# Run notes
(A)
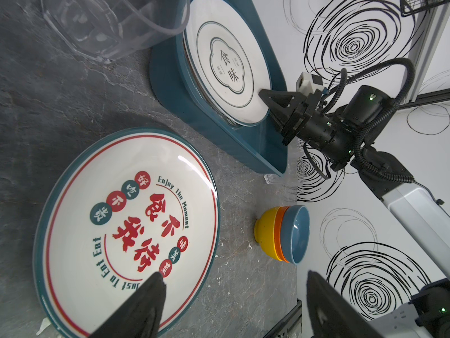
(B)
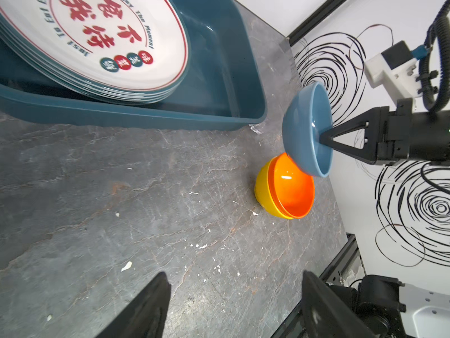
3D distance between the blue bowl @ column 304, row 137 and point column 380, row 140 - 0.098 metres
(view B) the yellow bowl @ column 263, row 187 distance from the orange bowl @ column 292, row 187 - 0.082 metres
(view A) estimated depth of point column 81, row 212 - 0.158 metres
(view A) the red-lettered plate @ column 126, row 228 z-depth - 0.190 metres
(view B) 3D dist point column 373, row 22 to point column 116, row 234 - 0.835 metres
